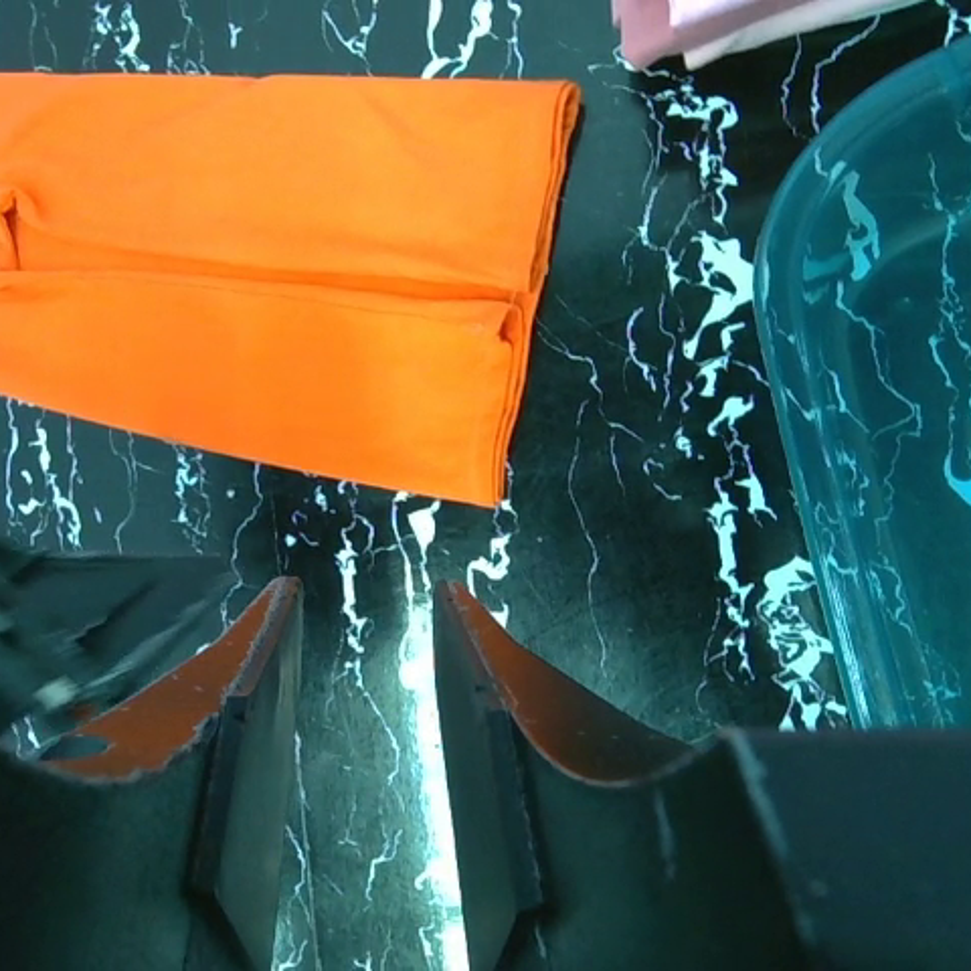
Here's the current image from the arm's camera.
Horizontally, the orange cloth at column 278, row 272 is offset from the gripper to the left.
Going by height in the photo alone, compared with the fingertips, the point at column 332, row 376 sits higher.
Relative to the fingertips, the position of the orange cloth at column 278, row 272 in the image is higher.
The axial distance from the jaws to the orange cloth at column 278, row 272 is 310 mm.
